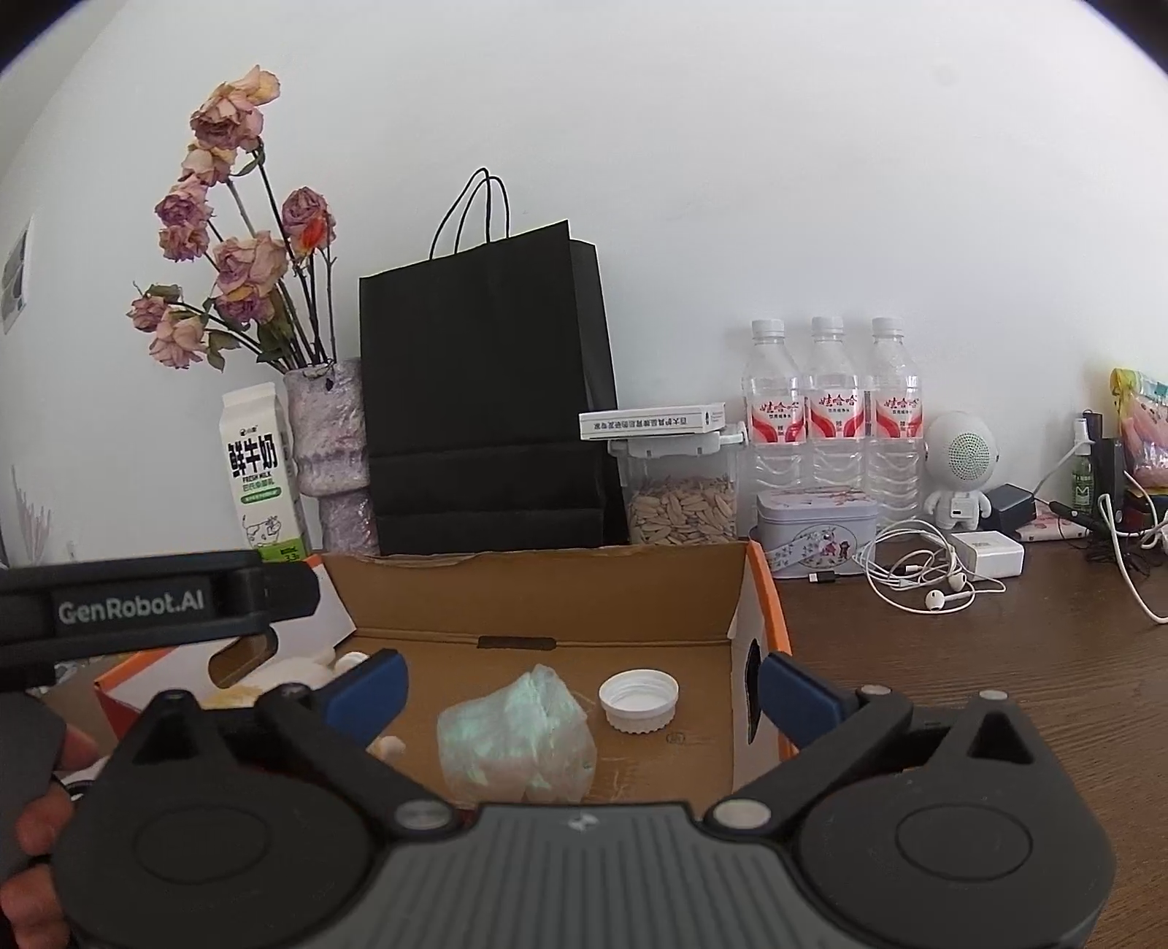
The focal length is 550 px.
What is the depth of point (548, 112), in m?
0.498
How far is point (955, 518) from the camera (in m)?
0.461
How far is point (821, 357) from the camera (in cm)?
48.1
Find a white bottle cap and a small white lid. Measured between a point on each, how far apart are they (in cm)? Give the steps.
White bottle cap: pixel (821, 324), depth ≈ 47.3 cm
Small white lid: pixel (639, 700), depth ≈ 26.9 cm
Offset across the image ≈ 35.4 cm
Depth offset = 47.3 - 26.9 = 20.4 cm
Distance = sqrt(offset across the image^2 + depth offset^2) = sqrt(35.4^2 + 20.4^2) = 40.9 cm
